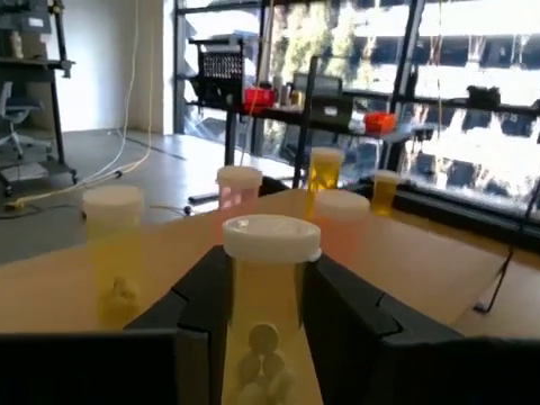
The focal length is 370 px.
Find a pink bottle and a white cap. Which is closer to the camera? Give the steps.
Pink bottle: pixel (341, 207), depth ≈ 16.8 cm
White cap: pixel (264, 237), depth ≈ 9.2 cm
Comparison: 9.2 < 16.8
Closer to the camera: white cap
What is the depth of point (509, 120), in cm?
189.9
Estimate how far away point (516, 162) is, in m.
1.922
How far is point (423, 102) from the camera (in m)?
2.030
